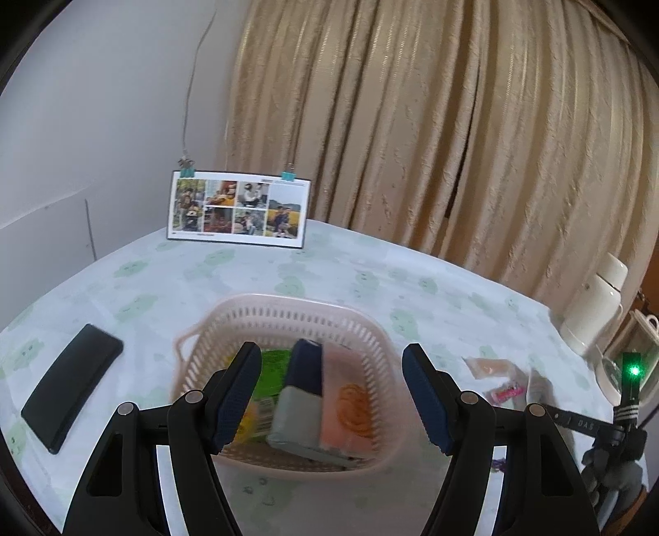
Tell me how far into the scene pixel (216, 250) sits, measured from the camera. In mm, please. Roughly 441 mm from the viewpoint.
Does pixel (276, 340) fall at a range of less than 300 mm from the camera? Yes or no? yes
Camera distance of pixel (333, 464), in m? About 0.147 m.
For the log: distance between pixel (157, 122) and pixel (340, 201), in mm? The distance is about 818 mm.
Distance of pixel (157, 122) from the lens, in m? Somewhere near 0.663 m.
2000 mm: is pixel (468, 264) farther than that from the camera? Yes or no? no
